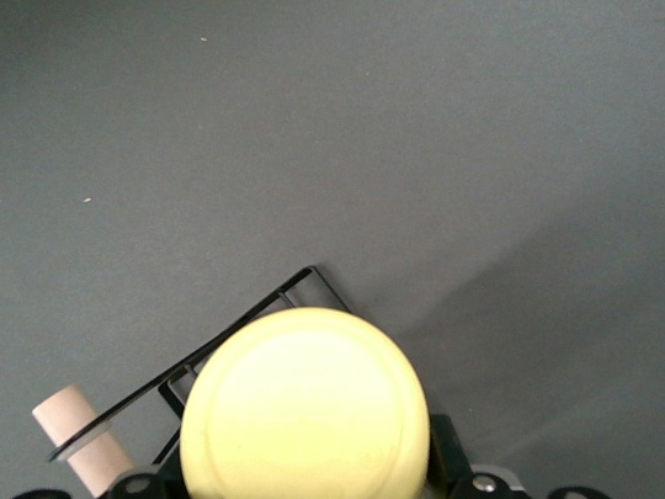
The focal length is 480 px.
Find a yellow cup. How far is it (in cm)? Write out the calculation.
Position in the image: (306, 426)
Endpoints: (181, 438), (429, 438)
Apparent size = 429 - 181 = 248 px
Actual size ~ 6.2 cm
Depth = focal length * actual size / apparent size = 480 * 6.2 / 248 = 12.0 cm
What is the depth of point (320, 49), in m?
0.30
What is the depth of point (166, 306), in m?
0.32
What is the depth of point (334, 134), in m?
0.31
